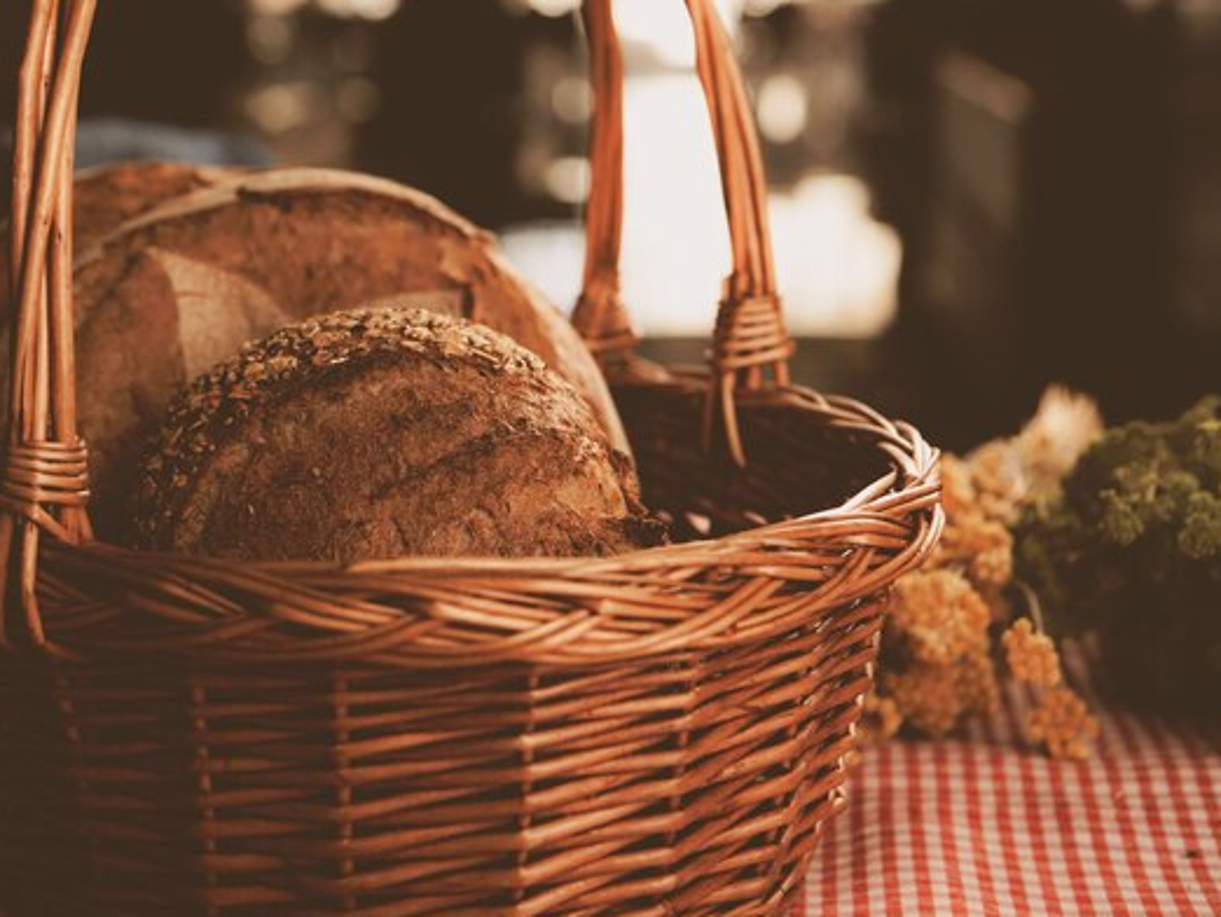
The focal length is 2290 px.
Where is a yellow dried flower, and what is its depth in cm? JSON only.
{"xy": [943, 691], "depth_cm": 105.9}
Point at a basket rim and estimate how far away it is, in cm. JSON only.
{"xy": [447, 593], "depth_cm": 76.1}
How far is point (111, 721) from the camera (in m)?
0.805
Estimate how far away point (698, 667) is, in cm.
80.7
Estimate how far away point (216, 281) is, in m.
1.033
